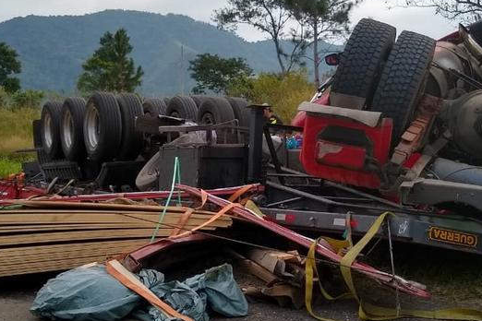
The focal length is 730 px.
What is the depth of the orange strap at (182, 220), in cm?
512.1
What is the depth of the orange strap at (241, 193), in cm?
581.4
